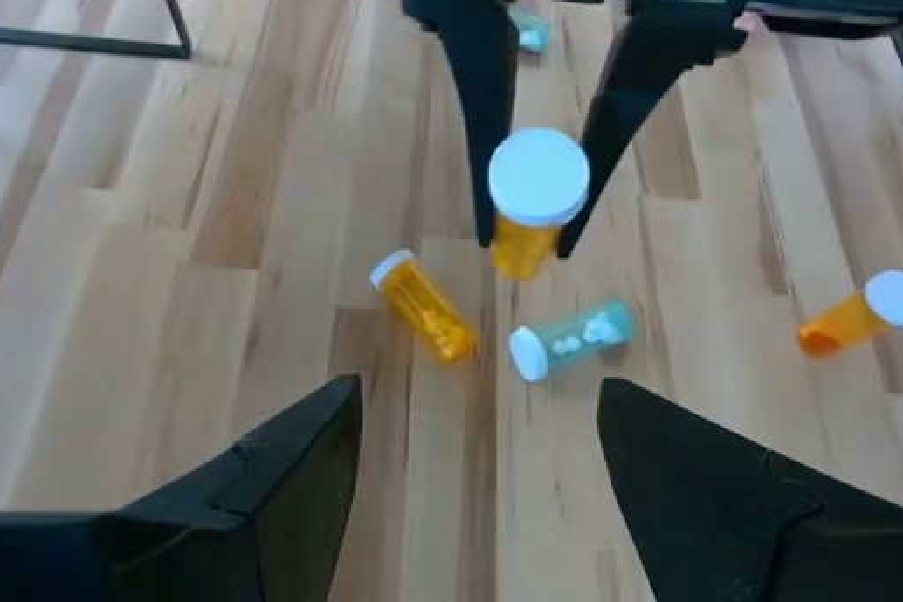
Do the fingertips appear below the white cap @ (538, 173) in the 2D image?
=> yes
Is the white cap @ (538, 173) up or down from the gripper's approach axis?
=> up
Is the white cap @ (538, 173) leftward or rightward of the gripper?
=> right
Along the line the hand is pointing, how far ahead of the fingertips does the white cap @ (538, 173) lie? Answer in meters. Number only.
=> 0.053
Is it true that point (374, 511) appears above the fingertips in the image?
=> no
